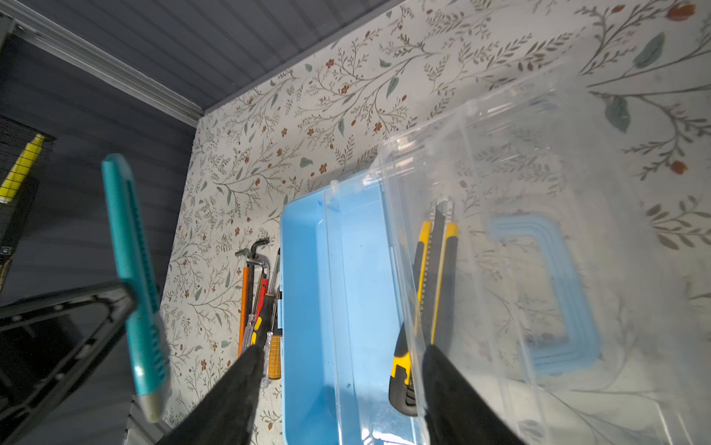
To shrink the gap between the blue handle at (557, 293) and the hex keys at (252, 250), which way in the picture should the blue handle at (557, 293) be slid, right or left?
left
Taking x as the pixel column, increasing rightward, which object would argmin over x return: the blue handle at (557, 293) or the hex keys at (252, 250)?
the hex keys
Suppose a sound pulse were emitted from the camera. Which would it hit sooner, the hex keys at (252, 250) or the blue handle at (557, 293)?
the blue handle
If this scene were split into depth-ordered layers for compositing, would the layer for the hex keys at (252, 250) sit above the layer for the blue handle at (557, 293)?
no
